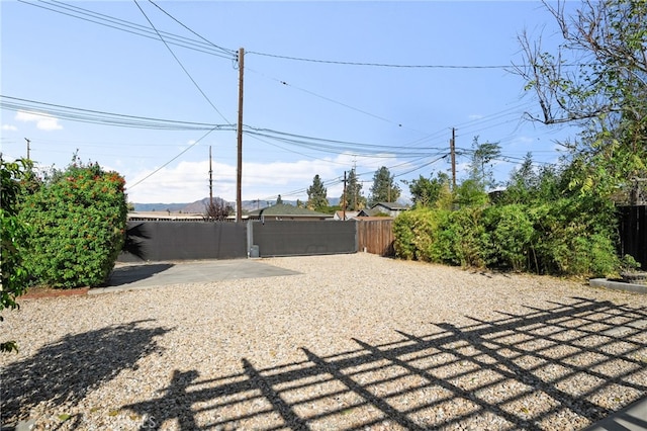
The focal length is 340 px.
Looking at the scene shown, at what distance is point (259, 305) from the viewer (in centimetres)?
602

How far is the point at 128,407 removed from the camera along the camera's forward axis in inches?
102

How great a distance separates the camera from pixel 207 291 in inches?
287

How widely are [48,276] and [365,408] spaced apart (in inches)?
279

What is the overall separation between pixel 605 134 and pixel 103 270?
9.51 metres

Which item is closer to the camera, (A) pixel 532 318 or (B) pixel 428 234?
(A) pixel 532 318

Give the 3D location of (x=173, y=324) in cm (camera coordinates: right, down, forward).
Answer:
(-213, 154, 485)

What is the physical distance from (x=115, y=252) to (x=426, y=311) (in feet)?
22.1

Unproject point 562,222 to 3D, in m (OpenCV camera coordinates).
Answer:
(5.60, 0.15, 8.01)

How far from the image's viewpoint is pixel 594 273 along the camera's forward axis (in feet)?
26.1

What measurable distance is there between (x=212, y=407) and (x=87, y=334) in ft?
9.69

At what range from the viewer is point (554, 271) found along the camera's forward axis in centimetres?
859

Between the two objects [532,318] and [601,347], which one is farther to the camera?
[532,318]

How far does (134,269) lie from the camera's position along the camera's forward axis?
35.8ft

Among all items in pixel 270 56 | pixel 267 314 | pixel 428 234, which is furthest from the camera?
pixel 270 56

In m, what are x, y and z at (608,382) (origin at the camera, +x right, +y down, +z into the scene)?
(2.38, 1.40, 2.86)

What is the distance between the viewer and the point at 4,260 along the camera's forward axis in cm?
188

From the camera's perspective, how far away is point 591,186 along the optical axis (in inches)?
223

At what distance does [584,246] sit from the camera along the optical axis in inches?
301

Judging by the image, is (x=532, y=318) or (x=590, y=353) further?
(x=532, y=318)

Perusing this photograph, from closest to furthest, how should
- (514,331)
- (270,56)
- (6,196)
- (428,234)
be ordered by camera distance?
1. (6,196)
2. (514,331)
3. (428,234)
4. (270,56)

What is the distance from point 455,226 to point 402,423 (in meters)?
9.14

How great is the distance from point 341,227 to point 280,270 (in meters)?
6.62
